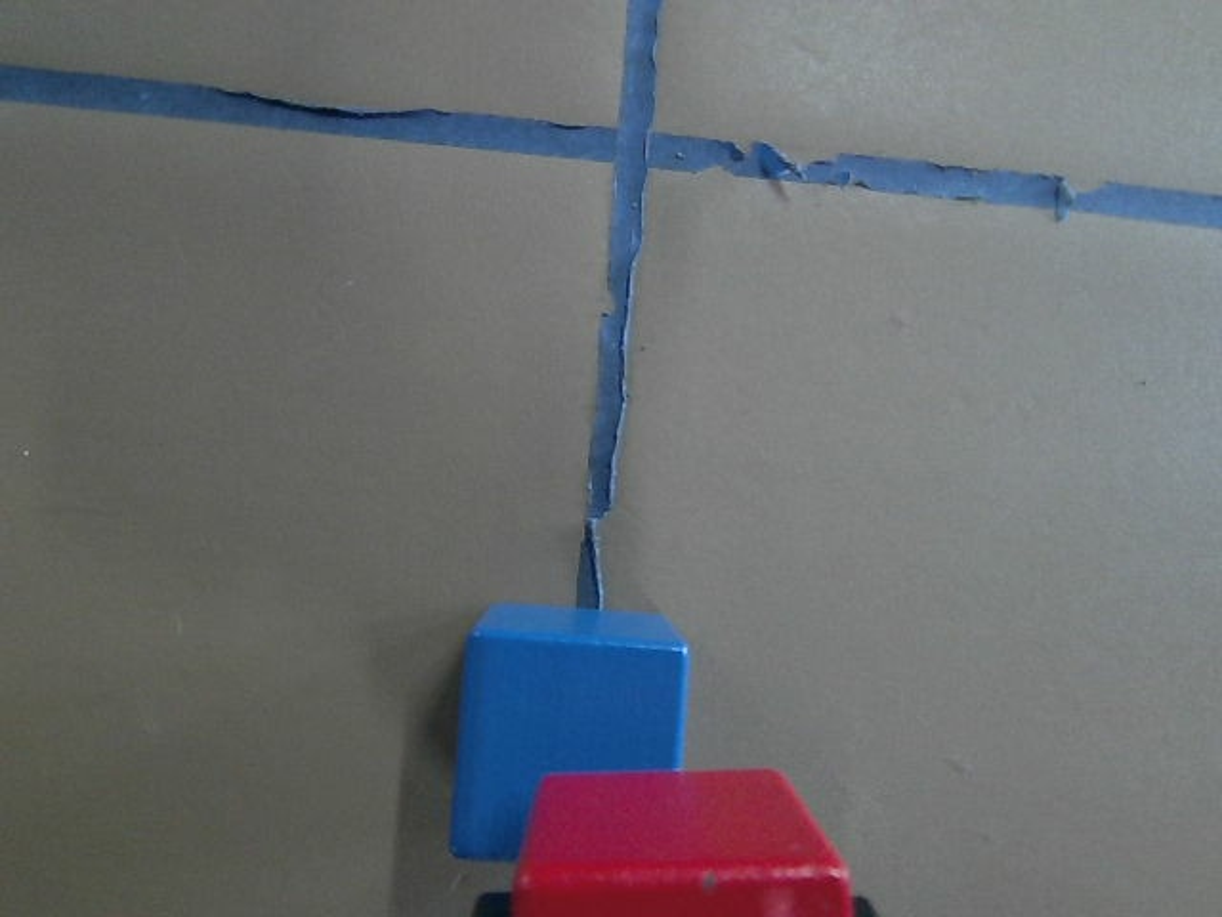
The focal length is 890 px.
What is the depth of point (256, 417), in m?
0.242
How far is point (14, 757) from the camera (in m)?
0.235
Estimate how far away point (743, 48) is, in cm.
25.5
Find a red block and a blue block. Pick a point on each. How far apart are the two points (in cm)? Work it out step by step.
Red block: at (682, 841), depth ≈ 14.1 cm
Blue block: at (569, 734), depth ≈ 19.9 cm
Offset across the image ≈ 2.1 cm
Depth offset = 19.9 − 14.1 = 5.8 cm
Straight-line distance = √(offset across the image² + depth offset²) = √(2.1² + 5.8²) = 6.2 cm
